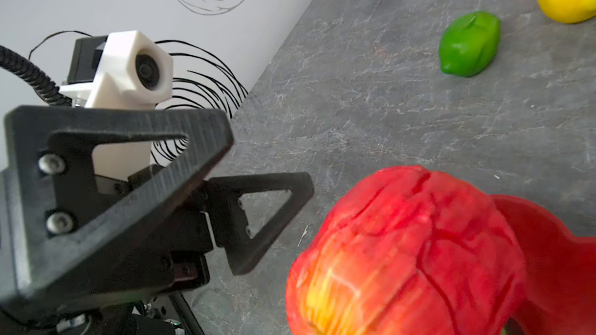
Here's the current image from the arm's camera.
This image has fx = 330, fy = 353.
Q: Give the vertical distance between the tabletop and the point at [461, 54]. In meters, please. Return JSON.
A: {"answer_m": 0.034}
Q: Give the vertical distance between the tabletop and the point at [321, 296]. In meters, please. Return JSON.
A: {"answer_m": 0.201}
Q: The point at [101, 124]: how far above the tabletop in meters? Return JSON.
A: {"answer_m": 0.240}
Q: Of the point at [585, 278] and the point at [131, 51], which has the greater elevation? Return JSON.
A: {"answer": "point at [131, 51]"}
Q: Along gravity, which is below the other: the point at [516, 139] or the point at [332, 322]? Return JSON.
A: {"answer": "point at [516, 139]"}
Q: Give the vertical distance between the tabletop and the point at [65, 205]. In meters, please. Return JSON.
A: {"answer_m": 0.236}
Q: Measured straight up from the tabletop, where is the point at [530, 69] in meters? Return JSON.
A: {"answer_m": 0.000}
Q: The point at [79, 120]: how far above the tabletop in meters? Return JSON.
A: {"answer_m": 0.246}
